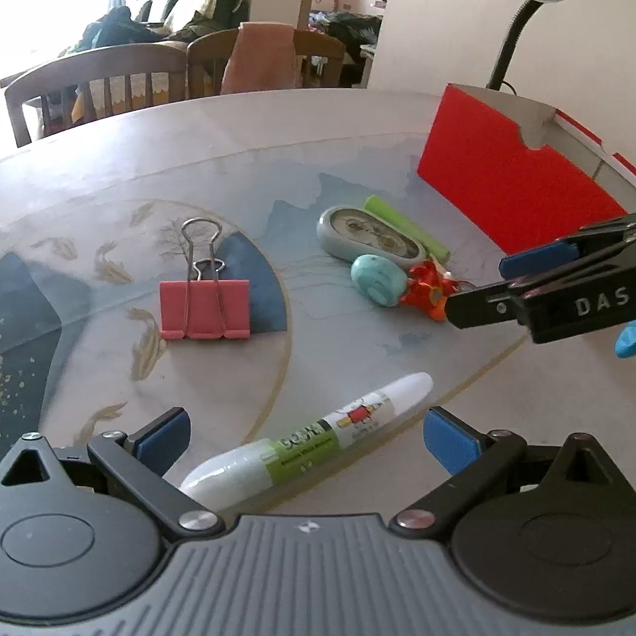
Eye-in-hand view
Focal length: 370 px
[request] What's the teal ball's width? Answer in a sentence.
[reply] The breadth of the teal ball is about 1.4in.
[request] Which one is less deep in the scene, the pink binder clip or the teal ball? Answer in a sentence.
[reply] Out of the pink binder clip and the teal ball, closest to the camera is the pink binder clip.
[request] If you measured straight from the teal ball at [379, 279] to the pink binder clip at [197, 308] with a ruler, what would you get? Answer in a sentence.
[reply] The distance from the teal ball at [379, 279] to the pink binder clip at [197, 308] is 4.3in.
